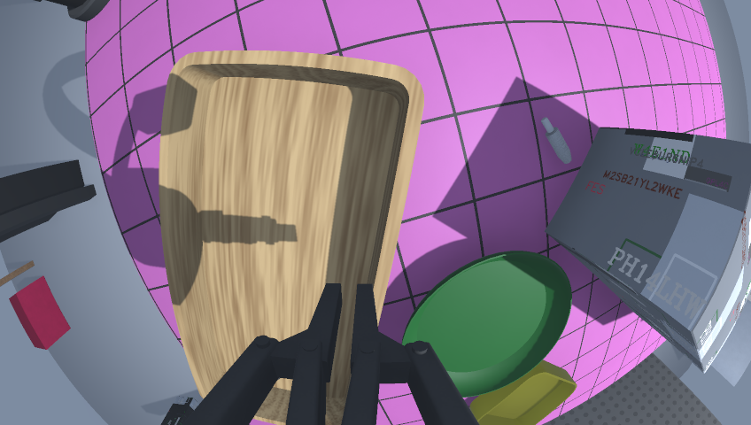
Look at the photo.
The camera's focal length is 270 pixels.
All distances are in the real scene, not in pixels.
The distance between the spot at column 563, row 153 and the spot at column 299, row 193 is 18.0 centimeters.
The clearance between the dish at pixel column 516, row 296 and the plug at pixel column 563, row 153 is 6.8 centimeters.
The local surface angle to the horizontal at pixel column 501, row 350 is 0 degrees.
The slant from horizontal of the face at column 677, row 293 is 90 degrees.
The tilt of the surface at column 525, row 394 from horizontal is 0 degrees.
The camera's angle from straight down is 16 degrees.
